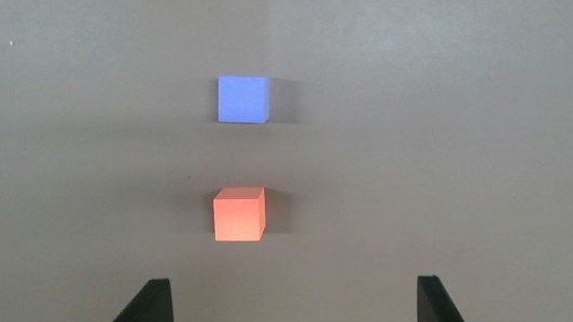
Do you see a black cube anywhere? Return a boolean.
false
